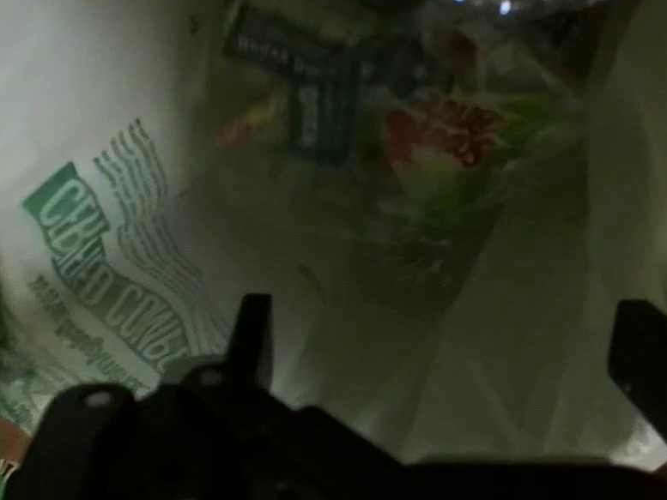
When you look at this photo, can you tell me which of the two, the spot at pixel <317, 490> or the spot at pixel <295, 196>, is positioned farther away from the camera that took it? Answer: the spot at pixel <295, 196>
What's the distance to the spot at pixel <39, 320> from the camera position? Answer: 18.1 centimeters
So which is further, the spot at pixel <107, 273> or the spot at pixel <478, 254>? Answer: the spot at pixel <478, 254>
Find the distance between the spot at pixel <400, 316> and the camera. Answer: 26.7 centimeters
